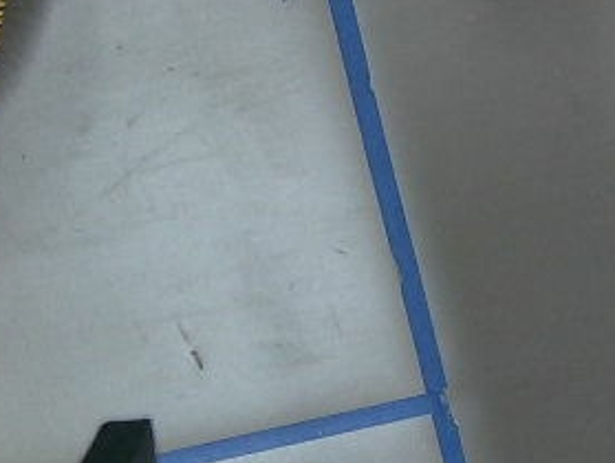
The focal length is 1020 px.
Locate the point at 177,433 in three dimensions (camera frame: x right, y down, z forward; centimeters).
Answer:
(-5.7, 8.8, 46.7)

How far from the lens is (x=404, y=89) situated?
0.42 m

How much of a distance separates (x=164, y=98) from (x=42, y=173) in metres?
0.06

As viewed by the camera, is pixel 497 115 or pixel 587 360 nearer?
pixel 497 115

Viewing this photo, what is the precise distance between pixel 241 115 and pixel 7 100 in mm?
98

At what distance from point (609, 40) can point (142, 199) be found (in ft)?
0.68

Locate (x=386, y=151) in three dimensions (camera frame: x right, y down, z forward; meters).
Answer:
(0.033, -0.034, 0.426)

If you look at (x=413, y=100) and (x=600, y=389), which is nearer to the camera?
(x=413, y=100)

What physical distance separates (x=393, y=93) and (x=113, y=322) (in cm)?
15.7

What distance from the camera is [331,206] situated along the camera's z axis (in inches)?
17.10

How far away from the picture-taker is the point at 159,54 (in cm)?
42.1

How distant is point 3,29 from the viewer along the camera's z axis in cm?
42.3

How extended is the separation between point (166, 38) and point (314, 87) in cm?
6.4

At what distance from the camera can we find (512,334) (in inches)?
17.51

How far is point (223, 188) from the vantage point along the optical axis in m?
0.43

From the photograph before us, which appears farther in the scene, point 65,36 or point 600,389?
point 600,389

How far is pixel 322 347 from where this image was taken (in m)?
0.45

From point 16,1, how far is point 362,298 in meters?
0.19

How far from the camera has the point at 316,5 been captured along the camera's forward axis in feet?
1.35

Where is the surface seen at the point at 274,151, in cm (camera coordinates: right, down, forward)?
(-1.4, -3.4, 42.9)

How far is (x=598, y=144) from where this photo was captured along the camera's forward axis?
42.0 cm
